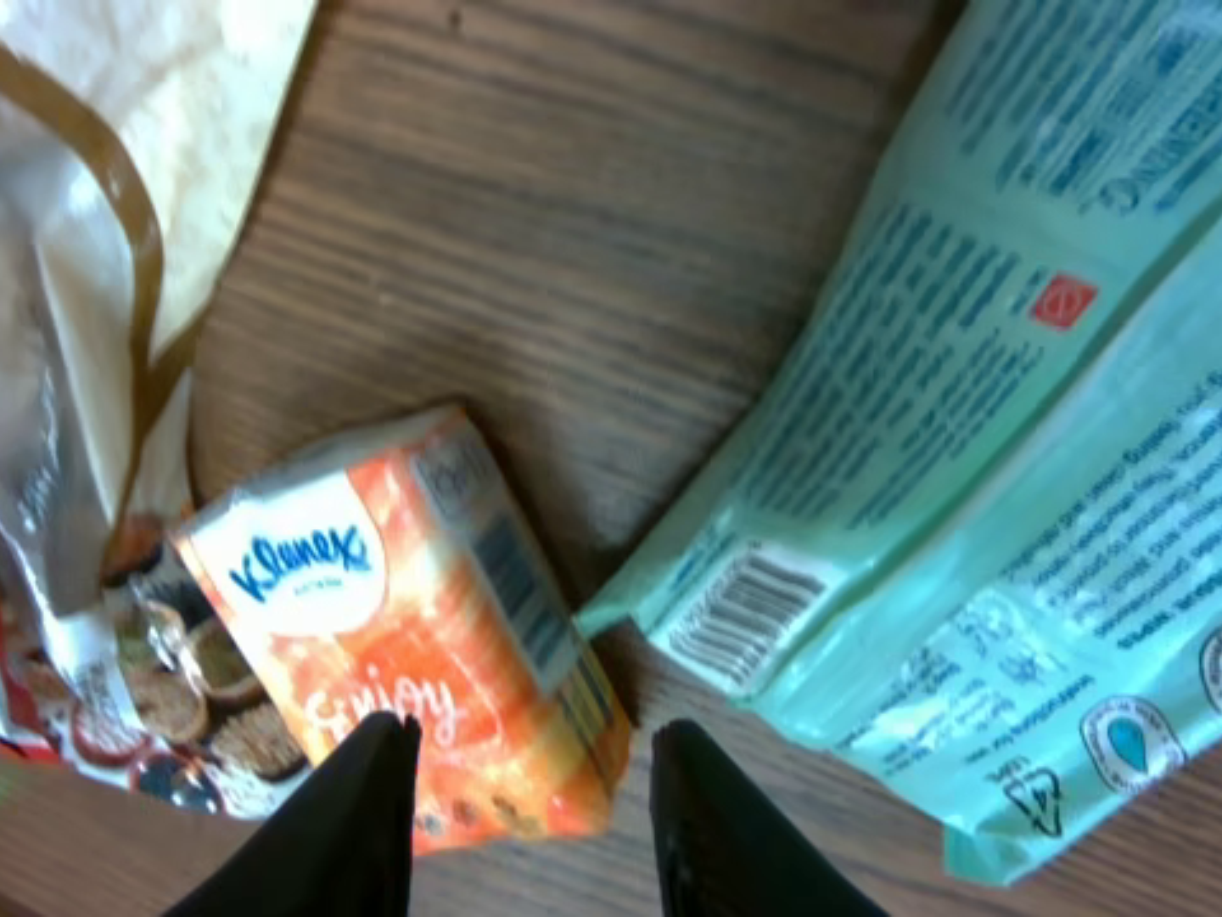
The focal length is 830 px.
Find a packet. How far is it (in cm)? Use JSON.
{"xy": [362, 559], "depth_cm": 12.5}
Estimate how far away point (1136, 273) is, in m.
0.081
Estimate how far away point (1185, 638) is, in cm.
9.2
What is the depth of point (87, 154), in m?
0.124
